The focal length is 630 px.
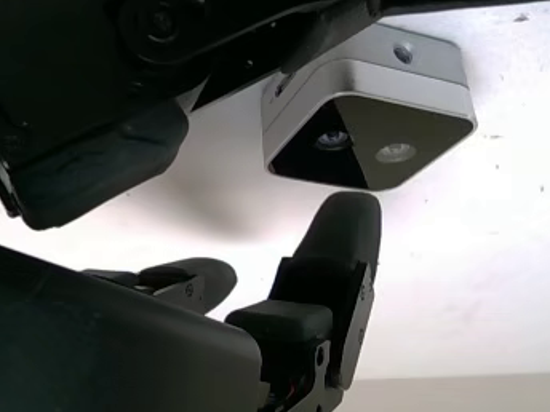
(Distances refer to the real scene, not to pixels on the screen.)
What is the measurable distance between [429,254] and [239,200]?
0.380 feet

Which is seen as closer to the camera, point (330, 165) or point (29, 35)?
point (29, 35)

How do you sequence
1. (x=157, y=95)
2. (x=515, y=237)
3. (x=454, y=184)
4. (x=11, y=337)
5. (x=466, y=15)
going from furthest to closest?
(x=515, y=237), (x=454, y=184), (x=466, y=15), (x=157, y=95), (x=11, y=337)

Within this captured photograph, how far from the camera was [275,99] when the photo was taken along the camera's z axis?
16.7cm

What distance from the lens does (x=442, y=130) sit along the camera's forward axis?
0.159 m

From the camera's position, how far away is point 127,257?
300 millimetres

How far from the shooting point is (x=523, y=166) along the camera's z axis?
239 millimetres

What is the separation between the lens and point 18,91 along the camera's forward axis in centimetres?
7.5

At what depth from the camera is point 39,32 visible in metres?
0.077

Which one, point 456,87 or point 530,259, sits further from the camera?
point 530,259

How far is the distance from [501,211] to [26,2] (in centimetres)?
23.7

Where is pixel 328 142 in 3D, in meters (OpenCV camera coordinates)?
(0.013, -0.016, 0.160)

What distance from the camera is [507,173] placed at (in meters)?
0.242

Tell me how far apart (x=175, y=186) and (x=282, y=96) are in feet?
0.273

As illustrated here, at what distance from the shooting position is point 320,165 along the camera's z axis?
170 mm

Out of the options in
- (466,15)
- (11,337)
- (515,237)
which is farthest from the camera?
(515,237)

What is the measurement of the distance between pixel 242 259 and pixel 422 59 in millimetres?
174

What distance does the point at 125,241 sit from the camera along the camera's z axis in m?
0.282

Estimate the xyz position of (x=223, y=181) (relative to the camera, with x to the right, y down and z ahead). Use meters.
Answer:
(-0.019, -0.009, 0.232)

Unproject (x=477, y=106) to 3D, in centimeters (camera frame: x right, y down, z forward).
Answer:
(6.2, -3.1, 19.7)

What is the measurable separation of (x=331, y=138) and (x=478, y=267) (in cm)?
20.9

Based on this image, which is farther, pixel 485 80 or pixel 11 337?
pixel 485 80
